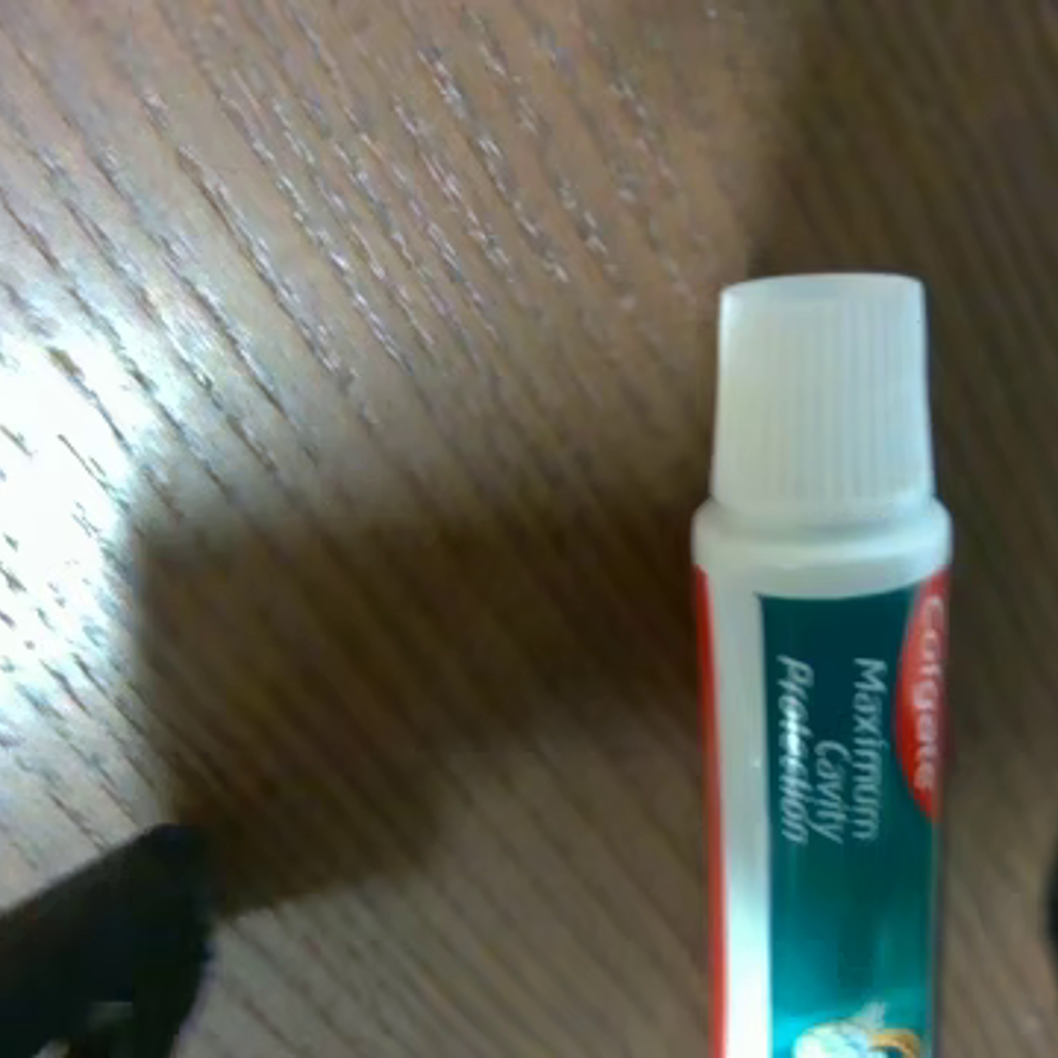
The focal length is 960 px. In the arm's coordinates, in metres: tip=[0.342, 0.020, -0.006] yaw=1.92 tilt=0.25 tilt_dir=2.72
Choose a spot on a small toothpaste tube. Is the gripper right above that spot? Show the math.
Small toothpaste tube: at (821, 524)
Spot straight below the gripper: (584, 812)
Offset right in the picture ≈ 0.017 m
Offset up in the picture ≈ 0.037 m
Picture right, in the arm's axes = (cos(yaw), sin(yaw)) = (cos(1.92), sin(1.92)) = (-0.342, 0.940)
Picture up, in the arm's axes = (-sin(yaw), cos(yaw)) = (-0.940, -0.342)
Move = offset right × picture right + offset up × picture up = 0.017 × (-0.342, 0.940) + 0.037 × (-0.940, -0.342) = (-0.041, 0.003) m
Target = tip + move = (0.342, 0.020) + (-0.041, 0.003) = (0.301, 0.023) m
Distance to move = √((-0.041)² + 0.003²) = 0.041 m
Lined up (within 0.02 m)? 0.041 ≥ 0.02, so no
